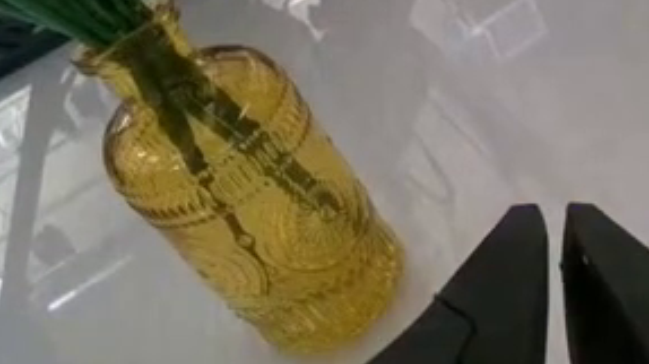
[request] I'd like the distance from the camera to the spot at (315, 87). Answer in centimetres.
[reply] I'd estimate 41.4 centimetres.
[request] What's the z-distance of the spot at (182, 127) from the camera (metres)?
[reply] Estimated at 0.223 metres.
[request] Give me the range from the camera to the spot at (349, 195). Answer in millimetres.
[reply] The camera is 252 millimetres from the spot at (349, 195).
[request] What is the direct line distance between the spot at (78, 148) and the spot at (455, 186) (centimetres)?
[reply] I get 30.3 centimetres.
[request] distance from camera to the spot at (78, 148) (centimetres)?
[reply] That's 51.3 centimetres.
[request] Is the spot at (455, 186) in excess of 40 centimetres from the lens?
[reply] No.
